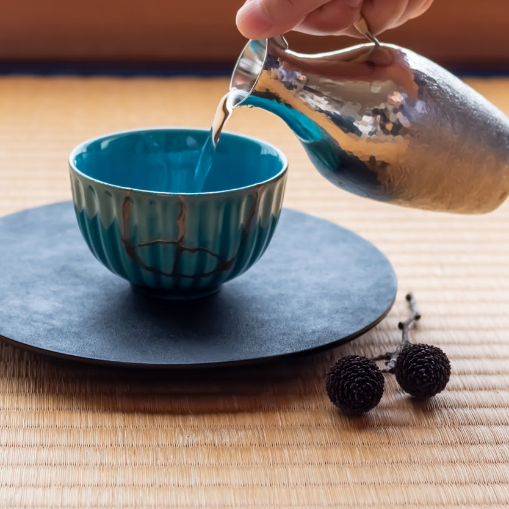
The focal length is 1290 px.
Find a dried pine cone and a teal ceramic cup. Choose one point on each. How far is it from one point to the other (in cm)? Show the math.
Dried pine cone: pixel (355, 384), depth ≈ 49.6 cm
Teal ceramic cup: pixel (169, 207), depth ≈ 51.8 cm
Offset in the image plane ≈ 9.9 cm
Depth offset = 51.8 − 49.6 = 2.2 cm
Total distance = √(offset in the image plane² + depth offset²) = √(9.9² + 2.2²) = 10.1 cm
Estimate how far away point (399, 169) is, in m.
0.522
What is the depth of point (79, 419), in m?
0.496
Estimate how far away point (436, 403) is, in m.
0.514
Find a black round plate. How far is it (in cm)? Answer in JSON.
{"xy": [141, 331], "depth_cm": 52.3}
